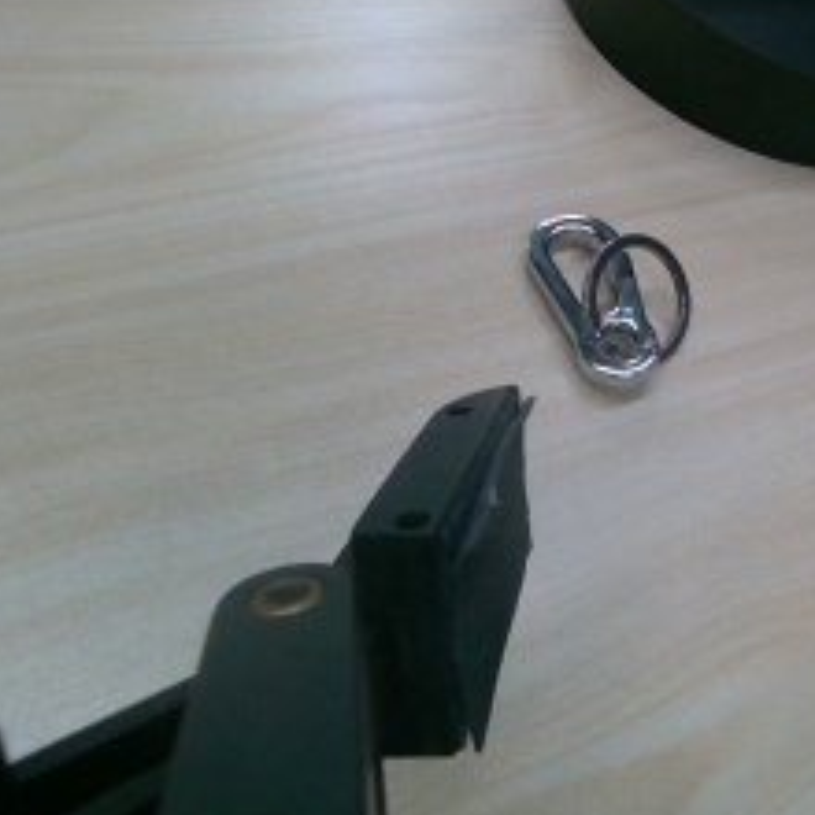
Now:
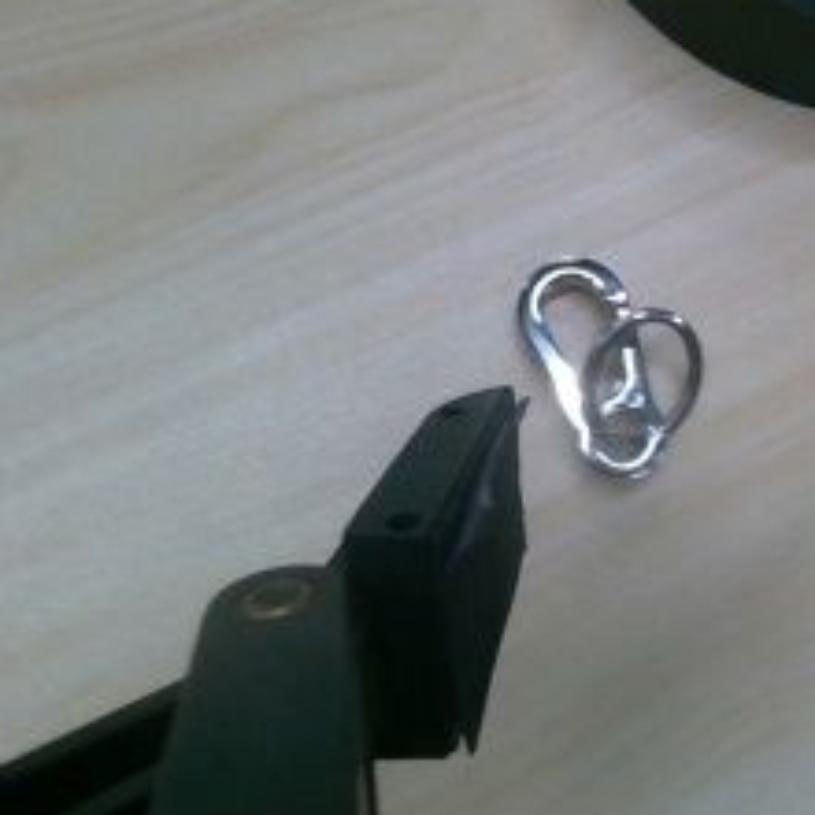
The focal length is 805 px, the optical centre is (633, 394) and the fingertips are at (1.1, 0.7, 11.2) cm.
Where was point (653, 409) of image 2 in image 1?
[647, 328]
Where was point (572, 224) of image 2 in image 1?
[575, 203]
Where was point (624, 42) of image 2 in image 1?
[619, 99]
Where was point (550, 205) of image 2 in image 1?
[556, 189]
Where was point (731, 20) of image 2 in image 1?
[706, 73]
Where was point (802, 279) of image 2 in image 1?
[772, 268]
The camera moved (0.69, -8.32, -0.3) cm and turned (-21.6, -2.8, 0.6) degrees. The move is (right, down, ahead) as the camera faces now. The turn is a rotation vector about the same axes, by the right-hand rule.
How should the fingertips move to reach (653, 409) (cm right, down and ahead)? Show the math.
Same point in image 1: (647, 328)
Lens distortion: small
With the camera's turn undone = (647, 328) rotated by (21.6, 2.8, -0.6) degrees = (688, -5)
Disparity in y = -5 − 409 = -414 px
Pixels from centre = -5 − 394 = -399 px
Depth = (focal length × move down − pixels from centre × move ahead) / disparity = (805 × (-8.32) − (-399) × (-0.3)) / (-414) = (-6697.6 − 119.7) / (-414) = -6817.3 / (-414) = 16.5 cm
Right of the camera = (x − centre x) × depth / focal length = (653 − 633) × 16.5 / 805 = 0.4 cm
Down from the camera = (y − centre y) × depth / focal length = (409 − 394) × 16.5 / 805 = 0.3 cm
From the fingertips = (right, down, depth) − fingertips = (0.4, 0.3, 16.5) − (1.1, 0.7, 11.2) = (-0.7, -0.4, 5.3) cm
Would closing now pinch that exact spot? no
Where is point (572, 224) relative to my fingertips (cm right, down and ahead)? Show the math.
Same point in image 1: (575, 203)
Lens distortion: small
With the camera's turn undone = (575, 203) rotated by (21.6, 2.8, -0.6) degrees = (604, -167)
Disparity in y = -167 − 224 = -391 px
Pixels from centre = -167 − 394 = -561 px
Depth = (focal length × move down − pixels from centre × move ahead) / disparity = (805 × (-8.32) − (-561) × (-0.3)) / (-391) = (-6697.6 − 168.3) / (-391) = -6865.9 / (-391) = 17.6 cm
Right of the camera = (x − centre x) × depth / focal length = (572 − 633) × 17.6 / 805 = -1.3 cm
Down from the camera = (y − centre y) × depth / focal length = (224 − 394) × 17.6 / 805 = -3.7 cm
From the fingertips = (right, down, depth) − fingertips = (-1.3, -3.7, 17.6) − (1.1, 0.7, 11.2) = (-2.4, -4.4, 6.4) cm
Would closing now pinch that exact spot? no
